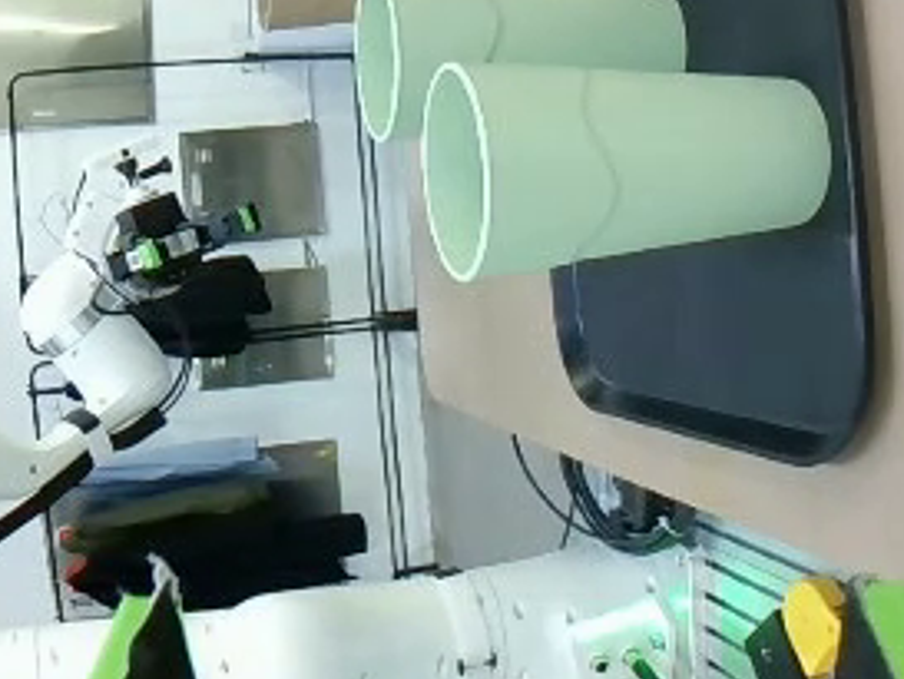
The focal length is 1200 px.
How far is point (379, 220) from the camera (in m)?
4.37
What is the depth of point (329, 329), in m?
4.30
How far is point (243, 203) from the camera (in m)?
4.22
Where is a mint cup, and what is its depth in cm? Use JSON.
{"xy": [554, 163], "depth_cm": 44.5}
